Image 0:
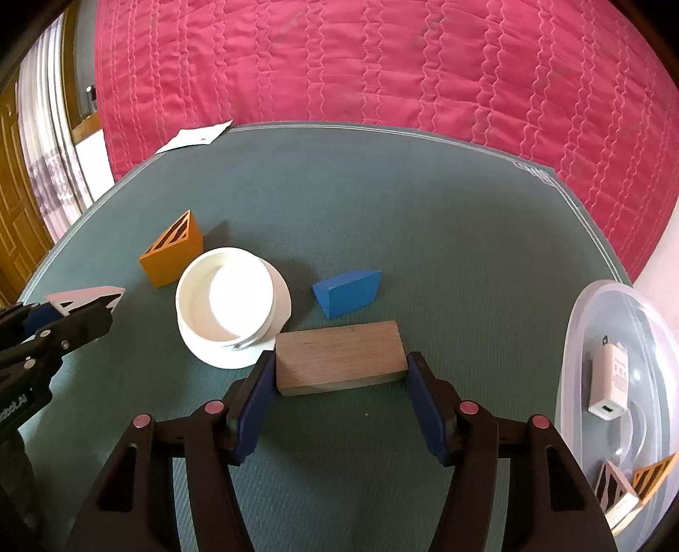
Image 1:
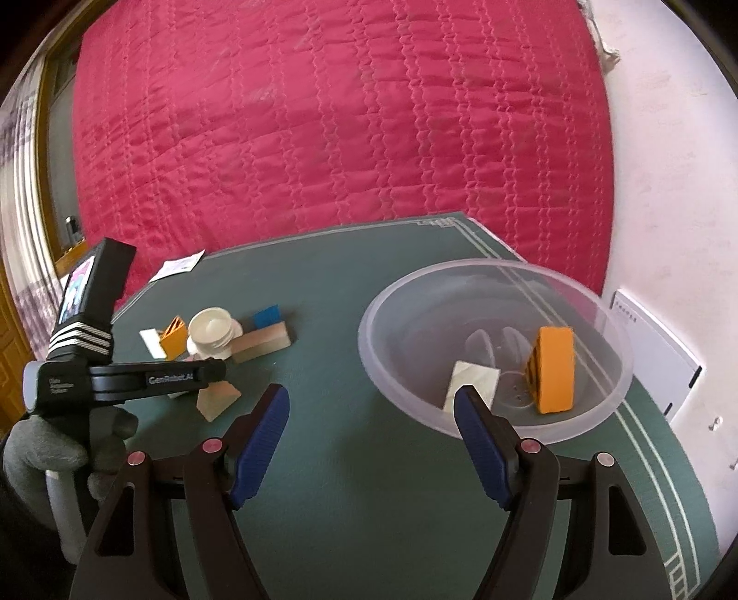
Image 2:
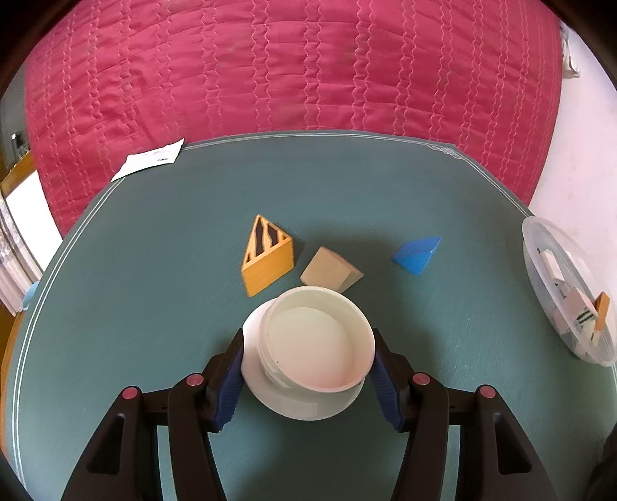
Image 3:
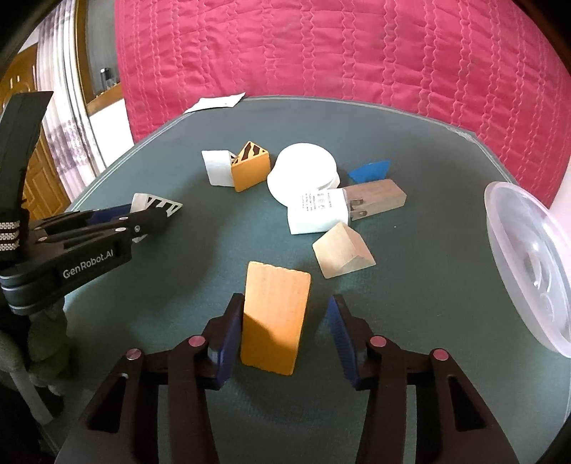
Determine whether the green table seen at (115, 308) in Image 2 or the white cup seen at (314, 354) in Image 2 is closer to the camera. the white cup
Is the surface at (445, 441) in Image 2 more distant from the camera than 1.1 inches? yep
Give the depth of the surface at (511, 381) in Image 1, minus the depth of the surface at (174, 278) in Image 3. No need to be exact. 2 inches
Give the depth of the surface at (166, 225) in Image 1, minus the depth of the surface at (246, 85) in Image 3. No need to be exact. 5 inches
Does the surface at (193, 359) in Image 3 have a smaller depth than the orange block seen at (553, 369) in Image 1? yep
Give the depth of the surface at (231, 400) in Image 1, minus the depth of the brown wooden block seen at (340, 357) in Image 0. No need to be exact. 4 inches
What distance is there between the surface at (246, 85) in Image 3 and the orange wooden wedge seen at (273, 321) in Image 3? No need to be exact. roughly 24 inches
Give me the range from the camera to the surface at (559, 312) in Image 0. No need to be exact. roughly 6 inches
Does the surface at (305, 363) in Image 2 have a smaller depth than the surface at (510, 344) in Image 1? yep
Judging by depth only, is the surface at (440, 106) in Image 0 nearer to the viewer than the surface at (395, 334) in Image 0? nope
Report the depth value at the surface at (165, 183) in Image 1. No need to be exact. roughly 22 inches
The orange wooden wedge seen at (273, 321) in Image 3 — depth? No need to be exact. roughly 4 inches
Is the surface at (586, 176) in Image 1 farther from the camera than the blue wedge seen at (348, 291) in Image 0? yep
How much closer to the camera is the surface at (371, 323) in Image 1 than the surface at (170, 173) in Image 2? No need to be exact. 3 inches
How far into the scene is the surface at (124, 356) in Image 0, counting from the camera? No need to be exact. roughly 5 inches
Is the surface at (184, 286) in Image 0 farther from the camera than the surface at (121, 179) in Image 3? nope
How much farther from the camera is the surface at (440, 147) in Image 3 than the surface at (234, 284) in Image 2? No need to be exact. 4 inches
